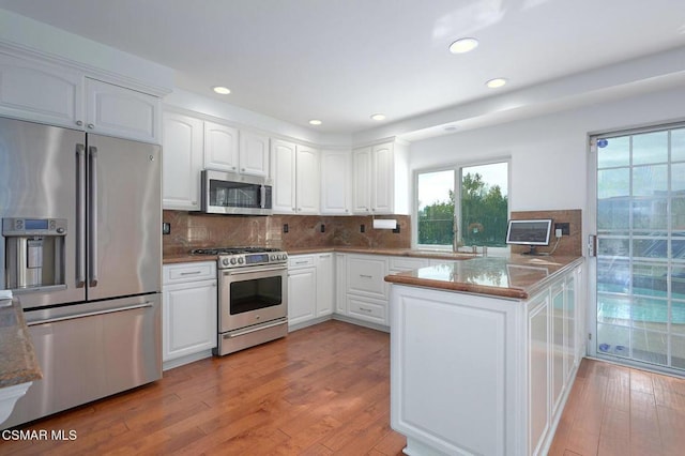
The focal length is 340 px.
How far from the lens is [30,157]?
2051mm

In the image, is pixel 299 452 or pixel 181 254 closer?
pixel 299 452

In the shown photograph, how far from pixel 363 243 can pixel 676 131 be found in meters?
3.30

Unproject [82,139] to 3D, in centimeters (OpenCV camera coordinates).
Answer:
(-169, -58, 224)

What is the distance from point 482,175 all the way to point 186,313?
10.9 ft

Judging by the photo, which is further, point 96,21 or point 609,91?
point 609,91

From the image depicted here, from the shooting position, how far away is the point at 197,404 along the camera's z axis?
7.52 ft

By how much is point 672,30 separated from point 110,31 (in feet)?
11.6

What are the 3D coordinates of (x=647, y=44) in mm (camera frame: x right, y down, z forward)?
(2042, -1231, 2305)

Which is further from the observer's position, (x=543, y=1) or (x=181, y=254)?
(x=181, y=254)

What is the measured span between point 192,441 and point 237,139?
8.98 feet

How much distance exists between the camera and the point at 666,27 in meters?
2.11

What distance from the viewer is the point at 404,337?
179 cm

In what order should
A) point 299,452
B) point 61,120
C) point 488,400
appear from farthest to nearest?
point 61,120 > point 299,452 > point 488,400

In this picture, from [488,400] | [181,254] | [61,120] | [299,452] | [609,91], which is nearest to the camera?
[488,400]

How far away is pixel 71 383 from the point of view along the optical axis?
2.18 metres

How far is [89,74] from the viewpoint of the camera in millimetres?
2305

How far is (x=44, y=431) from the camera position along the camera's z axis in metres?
2.01

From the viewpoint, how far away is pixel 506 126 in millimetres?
3582

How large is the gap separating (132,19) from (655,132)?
3.95 m

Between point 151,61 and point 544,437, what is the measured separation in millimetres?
3445

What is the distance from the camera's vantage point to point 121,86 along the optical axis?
245 cm

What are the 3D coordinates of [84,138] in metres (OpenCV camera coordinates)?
(-1.69, -0.58, 2.25)
